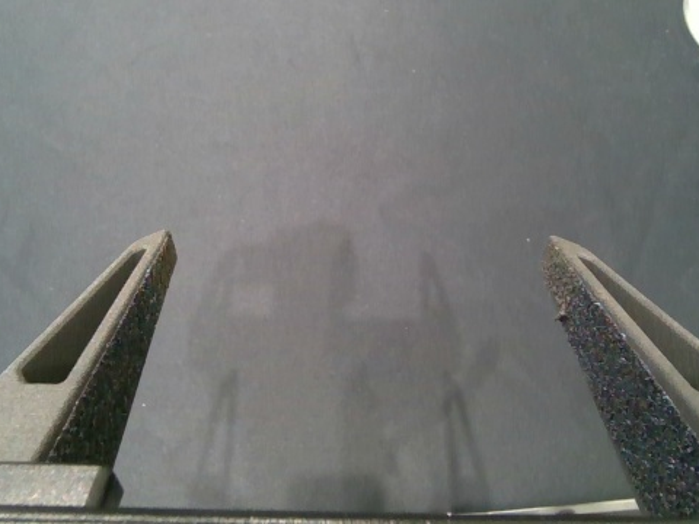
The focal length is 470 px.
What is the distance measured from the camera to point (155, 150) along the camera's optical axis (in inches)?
10.87

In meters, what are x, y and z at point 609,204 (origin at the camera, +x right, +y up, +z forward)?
(0.148, 0.033, 0.279)

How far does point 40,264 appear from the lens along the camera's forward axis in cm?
24.4

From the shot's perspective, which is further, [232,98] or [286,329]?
[232,98]

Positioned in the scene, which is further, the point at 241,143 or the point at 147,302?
the point at 241,143

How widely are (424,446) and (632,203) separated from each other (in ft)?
0.605

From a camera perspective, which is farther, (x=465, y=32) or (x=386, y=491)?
(x=465, y=32)

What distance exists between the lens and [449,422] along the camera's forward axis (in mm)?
226

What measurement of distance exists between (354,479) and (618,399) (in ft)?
0.483

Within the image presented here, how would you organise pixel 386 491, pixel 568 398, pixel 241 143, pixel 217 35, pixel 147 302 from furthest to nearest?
pixel 217 35 > pixel 241 143 > pixel 568 398 > pixel 386 491 > pixel 147 302

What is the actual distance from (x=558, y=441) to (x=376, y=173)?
16.7cm

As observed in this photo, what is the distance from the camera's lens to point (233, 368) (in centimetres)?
23.0

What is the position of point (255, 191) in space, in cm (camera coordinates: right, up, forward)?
(-5.4, 4.1, 26.9)

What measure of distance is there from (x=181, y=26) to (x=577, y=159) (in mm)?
273

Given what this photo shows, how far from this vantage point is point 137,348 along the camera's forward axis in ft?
0.317

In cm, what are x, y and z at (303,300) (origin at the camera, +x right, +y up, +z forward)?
(-2.4, -2.0, 24.6)

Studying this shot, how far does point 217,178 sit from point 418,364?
15.3 cm

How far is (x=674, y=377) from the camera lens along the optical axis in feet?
0.274

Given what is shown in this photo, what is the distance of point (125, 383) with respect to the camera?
0.295ft

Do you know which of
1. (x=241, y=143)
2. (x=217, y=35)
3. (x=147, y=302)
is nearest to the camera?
(x=147, y=302)

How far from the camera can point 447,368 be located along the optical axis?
0.236 m

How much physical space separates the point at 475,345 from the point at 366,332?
0.055 m

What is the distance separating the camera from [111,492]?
62mm
